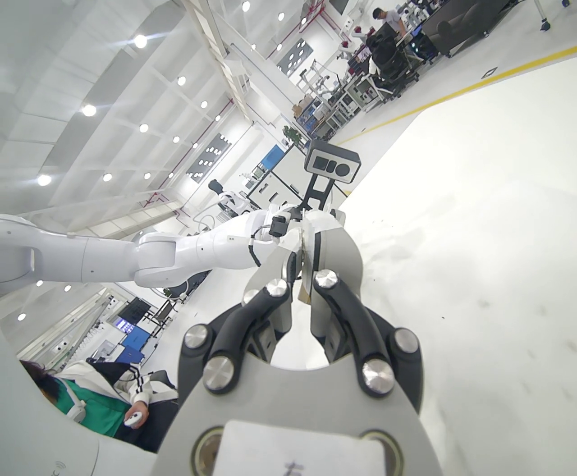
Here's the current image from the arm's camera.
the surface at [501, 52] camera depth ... 184.6 cm.
